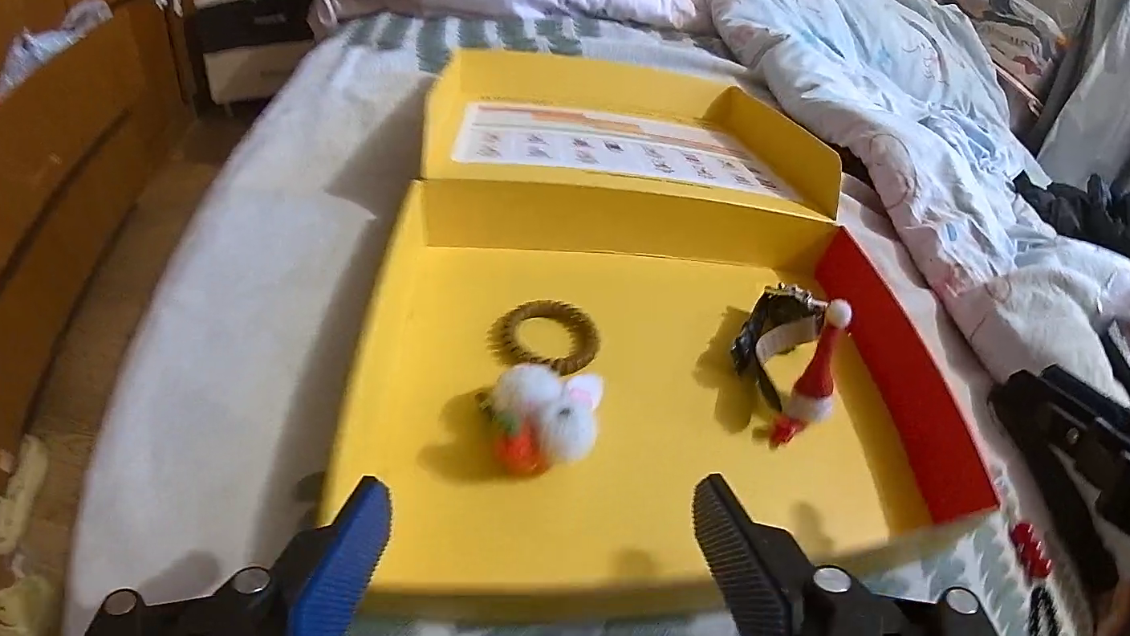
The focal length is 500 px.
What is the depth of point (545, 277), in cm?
33.1
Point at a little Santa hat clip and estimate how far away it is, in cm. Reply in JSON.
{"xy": [809, 404], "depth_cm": 24.5}
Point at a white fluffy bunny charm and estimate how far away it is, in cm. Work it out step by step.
Pixel: (546, 418)
Opposite edges: (491, 414), (597, 427)
Size in the image = sqrt((597 - 491)^2 + (427 - 414)^2) = 107 px
Actual size: about 4.8 cm
Distance = focal length * actual size / size in the image = 500 * 4.8 / 107 = 22.4 cm
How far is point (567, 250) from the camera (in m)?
0.350
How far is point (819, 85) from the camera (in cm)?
55.5
